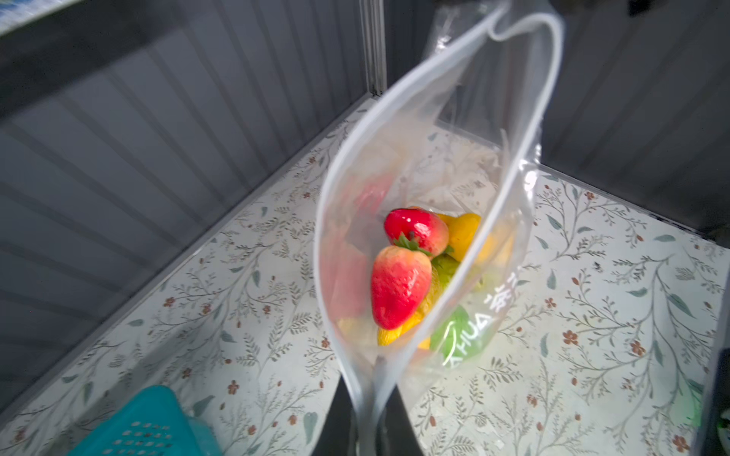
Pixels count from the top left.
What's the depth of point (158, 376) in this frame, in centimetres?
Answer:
39.0 centimetres
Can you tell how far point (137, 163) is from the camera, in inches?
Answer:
15.3 inches
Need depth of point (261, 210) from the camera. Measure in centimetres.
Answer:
52.4 centimetres
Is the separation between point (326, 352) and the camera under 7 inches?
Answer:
no
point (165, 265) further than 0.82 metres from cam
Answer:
no
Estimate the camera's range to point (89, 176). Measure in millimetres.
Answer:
355 millimetres
